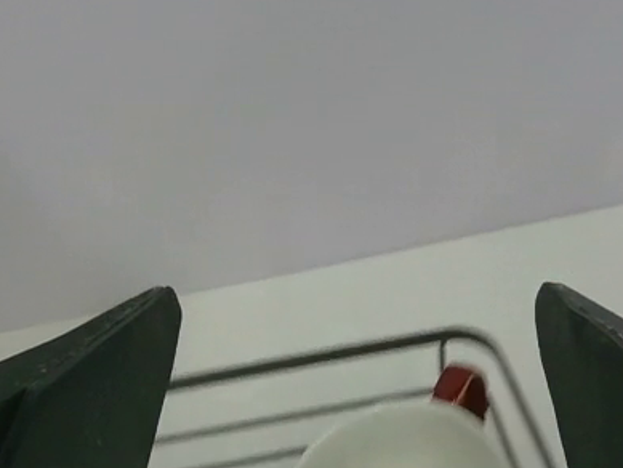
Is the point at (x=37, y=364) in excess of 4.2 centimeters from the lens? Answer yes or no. yes
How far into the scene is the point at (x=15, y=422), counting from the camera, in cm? 8.4 centimeters
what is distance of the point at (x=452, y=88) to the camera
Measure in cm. 47.3 centimeters
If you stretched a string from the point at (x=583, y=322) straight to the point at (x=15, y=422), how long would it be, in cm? 9.5 centimeters
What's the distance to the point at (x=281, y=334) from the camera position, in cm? 50.6 centimeters
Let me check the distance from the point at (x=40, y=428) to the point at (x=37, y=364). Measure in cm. 1.2 centimeters
